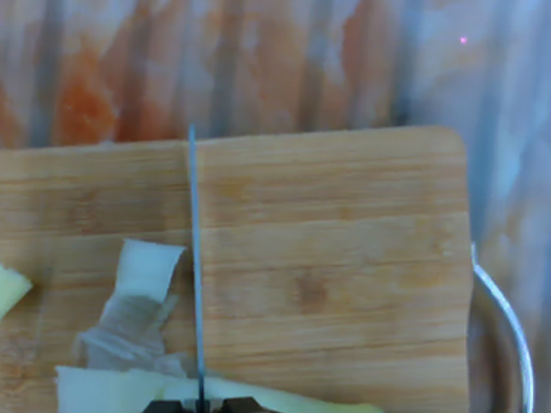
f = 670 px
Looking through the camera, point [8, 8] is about 30.1 cm away.
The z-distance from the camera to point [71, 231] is 28.6 cm.
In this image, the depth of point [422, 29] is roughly 31.7 cm.
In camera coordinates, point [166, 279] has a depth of 28.0 cm.
